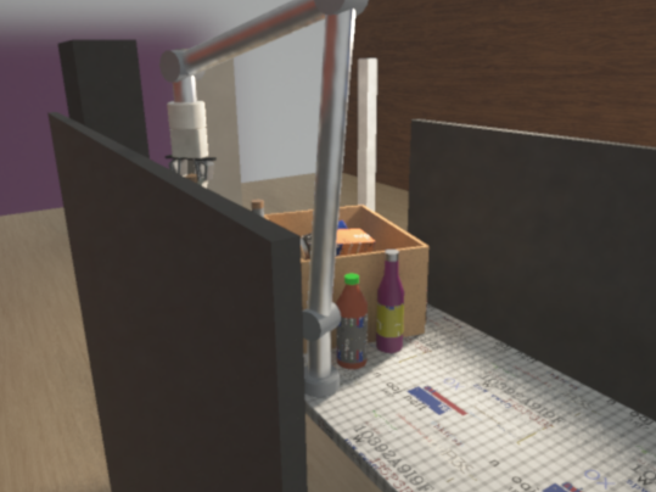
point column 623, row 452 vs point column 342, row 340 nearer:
point column 623, row 452
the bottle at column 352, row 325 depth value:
115.3 centimetres
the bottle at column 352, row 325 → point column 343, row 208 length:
52.6 centimetres
